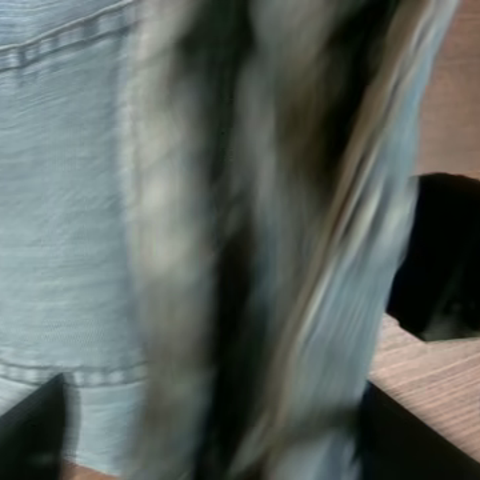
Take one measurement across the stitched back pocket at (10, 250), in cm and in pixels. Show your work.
True size ≈ 15.5 cm
Opposite edges: (5, 46), (14, 379)
Size in the image = sqrt((14 - 5)^2 + (379 - 46)^2) = 333 px
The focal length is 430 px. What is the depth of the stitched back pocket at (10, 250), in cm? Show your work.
Distance = focal length * true size / size in the image = 430 * 15.5 / 333 = 20.0 cm
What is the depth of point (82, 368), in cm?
22.2
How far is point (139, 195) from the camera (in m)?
0.209
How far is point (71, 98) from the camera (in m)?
0.198
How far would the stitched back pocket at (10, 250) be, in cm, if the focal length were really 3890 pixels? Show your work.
Distance = focal length * true size / size in the image = 3890 * 15.5 / 333 = 181.1 cm
